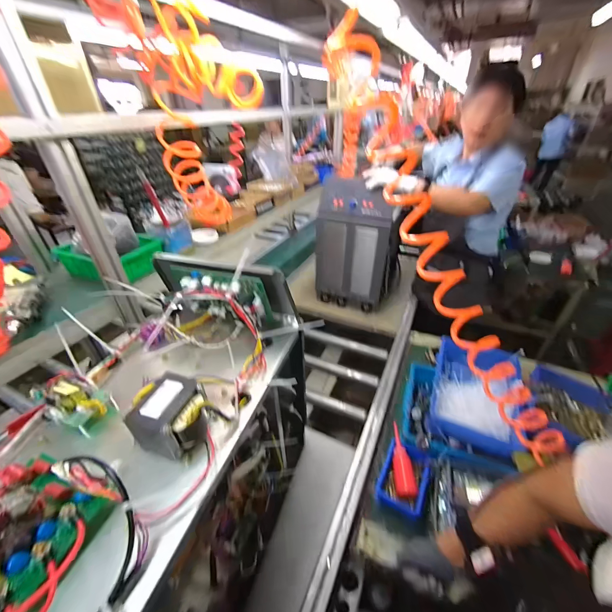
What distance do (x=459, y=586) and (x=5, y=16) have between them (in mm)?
1211

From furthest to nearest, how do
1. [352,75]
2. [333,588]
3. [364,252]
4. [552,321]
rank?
[552,321] → [352,75] → [364,252] → [333,588]

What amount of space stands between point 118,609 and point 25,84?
0.730m

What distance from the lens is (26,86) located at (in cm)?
47.2

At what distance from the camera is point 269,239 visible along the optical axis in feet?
6.829

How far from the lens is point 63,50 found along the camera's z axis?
2.573 ft

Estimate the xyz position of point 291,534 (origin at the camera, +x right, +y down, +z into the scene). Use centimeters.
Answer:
(-3.2, 49.9, 62.3)

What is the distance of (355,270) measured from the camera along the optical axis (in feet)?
4.003

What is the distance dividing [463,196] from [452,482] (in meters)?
0.866

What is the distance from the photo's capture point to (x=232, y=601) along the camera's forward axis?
528 millimetres

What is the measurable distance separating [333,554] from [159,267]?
0.708m

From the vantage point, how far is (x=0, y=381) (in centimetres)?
56.4

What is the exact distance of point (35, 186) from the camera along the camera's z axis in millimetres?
796

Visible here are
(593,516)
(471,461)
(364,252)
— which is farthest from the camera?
(364,252)

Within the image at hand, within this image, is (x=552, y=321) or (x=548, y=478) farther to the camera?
(x=552, y=321)

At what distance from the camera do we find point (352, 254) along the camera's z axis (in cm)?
118.4

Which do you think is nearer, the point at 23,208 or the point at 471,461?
the point at 471,461

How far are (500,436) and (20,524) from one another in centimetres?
87.1

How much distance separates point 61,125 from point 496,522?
3.372ft

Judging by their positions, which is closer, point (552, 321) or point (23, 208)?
point (23, 208)

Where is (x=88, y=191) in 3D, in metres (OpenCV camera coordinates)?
(-0.450, -0.237, 0.591)

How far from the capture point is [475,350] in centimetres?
48.6

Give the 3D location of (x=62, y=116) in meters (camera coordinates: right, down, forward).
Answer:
(-0.444, -0.346, 0.521)
